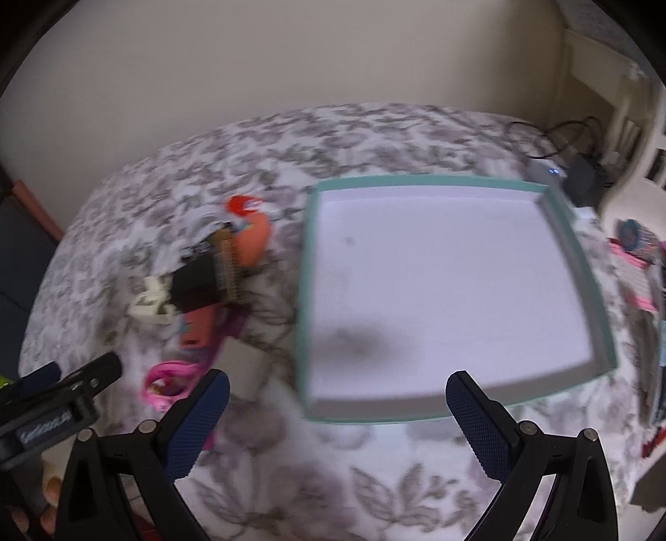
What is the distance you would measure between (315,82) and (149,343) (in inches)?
20.85

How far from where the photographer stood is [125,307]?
10.62 inches

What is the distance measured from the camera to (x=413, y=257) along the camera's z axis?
237 mm

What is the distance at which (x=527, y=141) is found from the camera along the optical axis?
1.105 ft

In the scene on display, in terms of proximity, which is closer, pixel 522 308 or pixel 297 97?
pixel 522 308

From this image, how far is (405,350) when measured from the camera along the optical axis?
193mm

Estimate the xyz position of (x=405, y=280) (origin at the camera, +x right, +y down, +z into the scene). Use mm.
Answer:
(64, 9, 226)

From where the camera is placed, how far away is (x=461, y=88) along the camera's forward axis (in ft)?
1.295

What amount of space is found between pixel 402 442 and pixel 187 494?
0.203 metres

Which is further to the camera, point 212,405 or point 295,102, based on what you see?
point 295,102

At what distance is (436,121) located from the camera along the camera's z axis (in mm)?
378

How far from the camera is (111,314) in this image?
26.8 centimetres

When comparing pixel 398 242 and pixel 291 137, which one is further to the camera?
pixel 291 137

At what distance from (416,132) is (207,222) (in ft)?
1.116

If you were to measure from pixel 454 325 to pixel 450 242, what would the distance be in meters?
0.087

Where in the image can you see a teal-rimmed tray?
(585, 251)

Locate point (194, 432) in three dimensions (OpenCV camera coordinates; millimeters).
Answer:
(-48, 54, 68)

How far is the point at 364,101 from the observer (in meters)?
0.447
